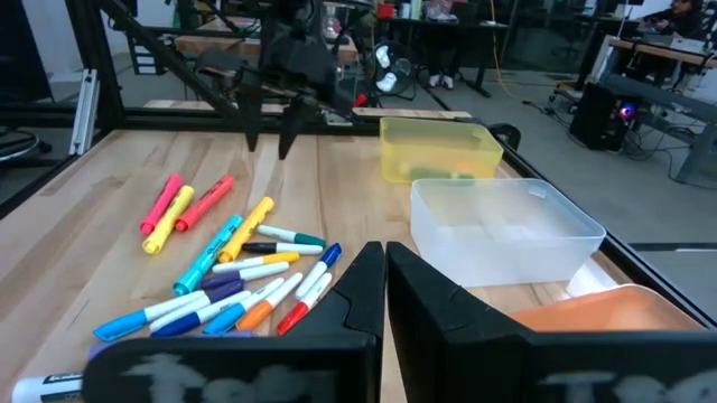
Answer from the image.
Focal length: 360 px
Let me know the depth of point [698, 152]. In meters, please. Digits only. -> 2.695
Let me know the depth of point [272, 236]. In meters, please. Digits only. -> 0.428
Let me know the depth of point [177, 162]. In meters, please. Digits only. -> 0.573
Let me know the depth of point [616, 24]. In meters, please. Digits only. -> 3.610
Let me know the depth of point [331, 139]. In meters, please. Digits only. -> 0.707
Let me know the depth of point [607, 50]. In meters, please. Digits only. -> 3.512
